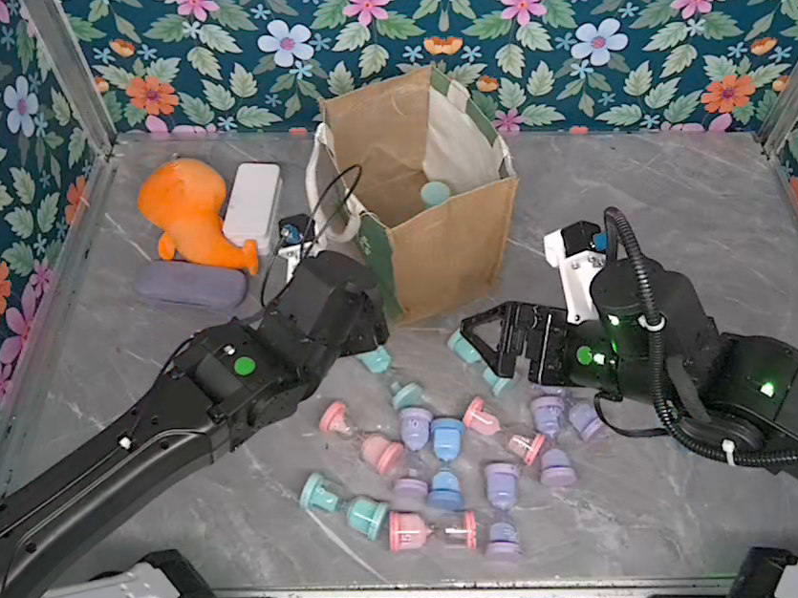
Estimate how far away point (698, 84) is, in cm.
118.6
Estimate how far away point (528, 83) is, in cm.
118.4
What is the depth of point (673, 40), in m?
1.122
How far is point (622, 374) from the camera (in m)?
0.556
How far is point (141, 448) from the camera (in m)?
0.472
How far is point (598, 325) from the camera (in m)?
0.600
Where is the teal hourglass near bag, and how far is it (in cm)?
(406, 395), 89.4 cm
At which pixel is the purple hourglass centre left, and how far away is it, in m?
(414, 422), 0.870 m
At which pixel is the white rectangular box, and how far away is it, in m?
(256, 190), 1.086 m
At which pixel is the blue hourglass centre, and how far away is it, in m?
(446, 433), 0.877 m
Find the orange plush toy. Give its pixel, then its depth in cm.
(183, 199), 105.2 cm
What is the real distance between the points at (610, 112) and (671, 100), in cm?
10.4
